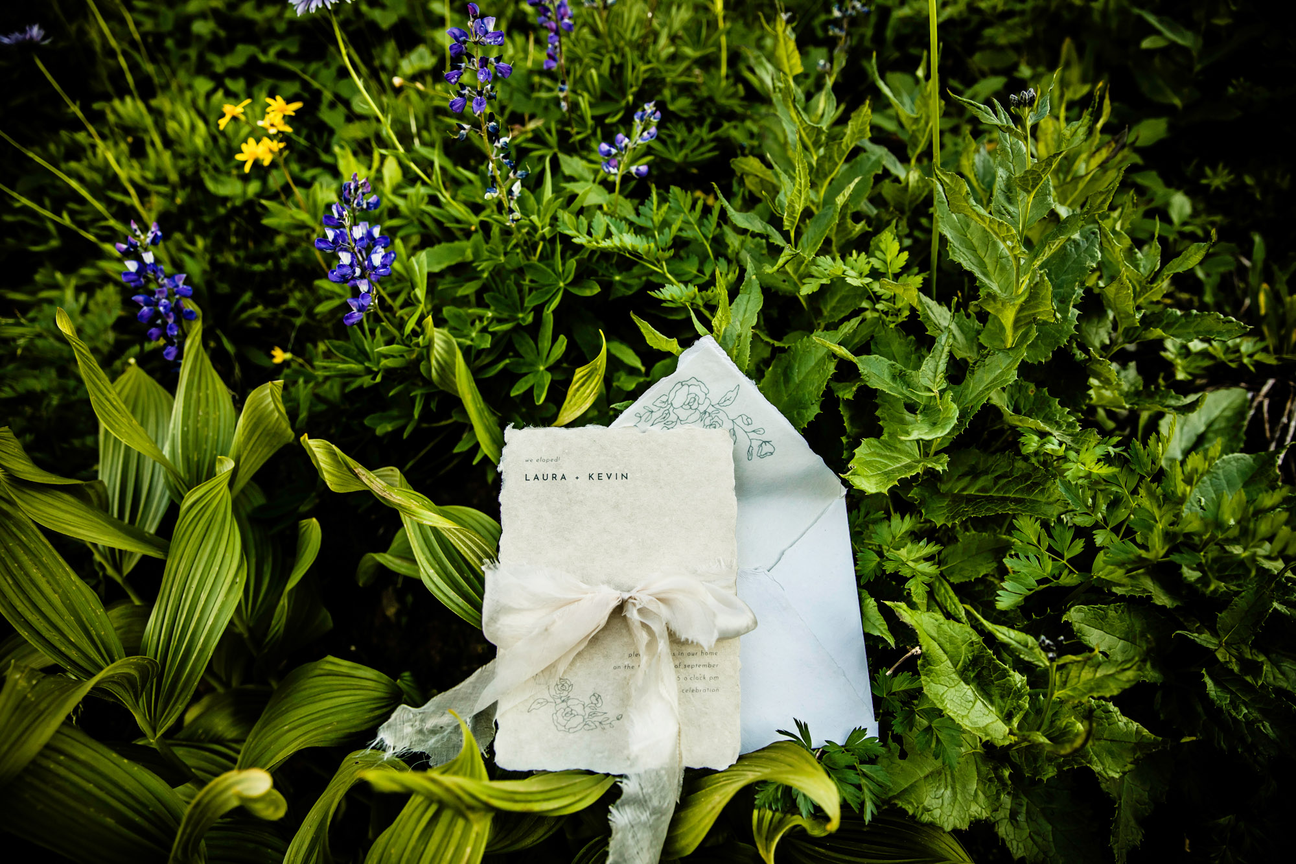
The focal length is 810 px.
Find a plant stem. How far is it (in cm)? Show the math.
Location: (370, 100)
Endpoints: (328, 13), (428, 185)
Size in pixels = sqrt((428 - 328)^2 + (185 - 13)^2) = 199 px
Actual size: about 12.5 cm
Distance from the camera = focal length * actual size / size in pixels = 810 * 12.5 / 199 = 50.9 cm
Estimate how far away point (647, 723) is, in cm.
37.4
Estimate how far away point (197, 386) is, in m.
0.51
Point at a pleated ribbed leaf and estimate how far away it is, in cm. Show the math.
Location: (193, 594)
Endpoints: (159, 732), (227, 459)
Size in pixels = sqrt((227 - 159)^2 + (732 - 459)^2) = 281 px
Actual size: about 15.2 cm
Distance from the camera = focal length * actual size / size in pixels = 810 * 15.2 / 281 = 43.8 cm
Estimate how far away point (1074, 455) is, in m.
0.41
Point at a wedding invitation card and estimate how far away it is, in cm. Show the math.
Location: (618, 549)
Endpoints: (615, 772), (623, 430)
Size in pixels = sqrt((623 - 615)^2 + (772 - 430)^2) = 342 px
Actual size: about 17.4 cm
Distance from the camera = focal length * actual size / size in pixels = 810 * 17.4 / 342 = 41.2 cm
